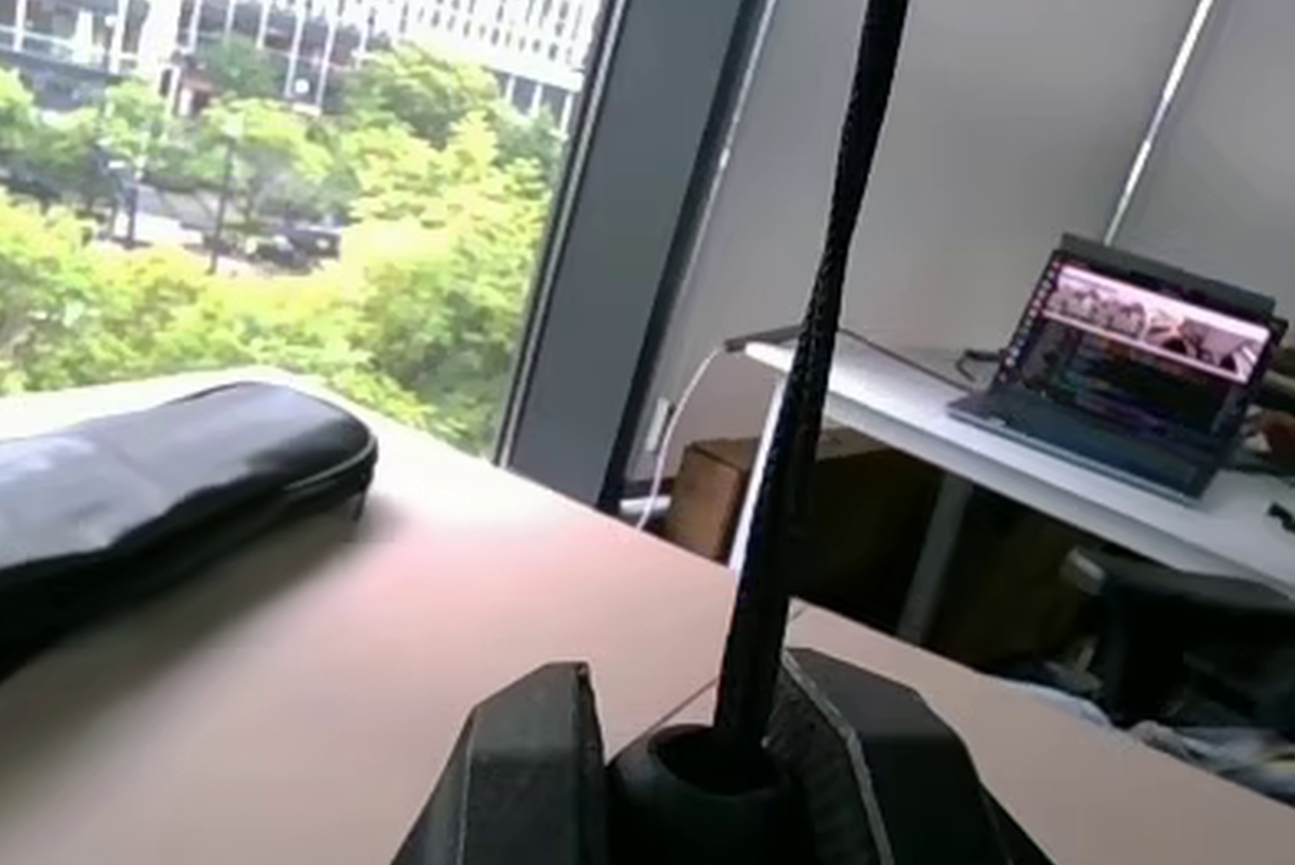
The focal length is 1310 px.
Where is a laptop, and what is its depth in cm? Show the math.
Position in the image: (1178, 389)
Edge pixels: (1019, 324), (1248, 407)
Size in pixels = sqrt((1248 - 1019)^2 + (407 - 324)^2) = 244 px
Real size: about 25.4 cm
Depth = focal length * real size / size in pixels = 1310 * 25.4 / 244 = 136.4 cm
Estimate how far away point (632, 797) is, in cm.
8.2
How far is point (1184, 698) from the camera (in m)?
0.95
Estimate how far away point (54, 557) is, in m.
0.43
